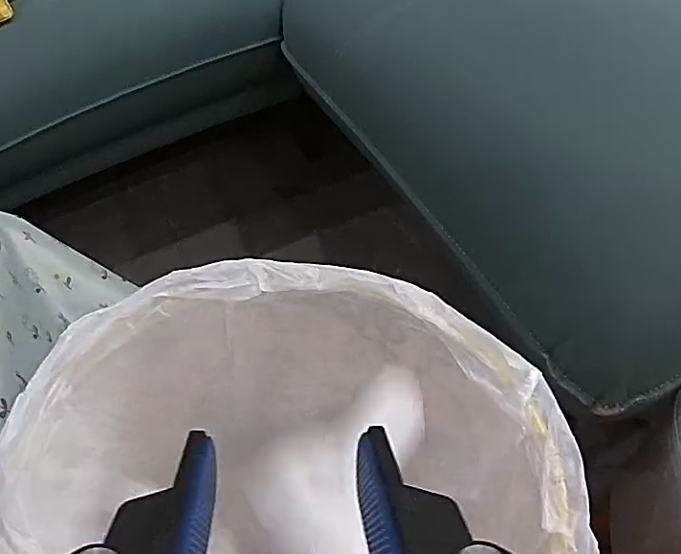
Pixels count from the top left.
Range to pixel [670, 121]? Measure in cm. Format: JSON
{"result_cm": 47.8}
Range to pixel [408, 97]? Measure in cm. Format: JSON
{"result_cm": 59.5}
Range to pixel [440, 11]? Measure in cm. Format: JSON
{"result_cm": 63.9}
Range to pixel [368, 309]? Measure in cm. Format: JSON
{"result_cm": 30.0}
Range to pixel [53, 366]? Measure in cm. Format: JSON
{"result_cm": 25.8}
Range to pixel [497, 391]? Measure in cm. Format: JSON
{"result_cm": 25.5}
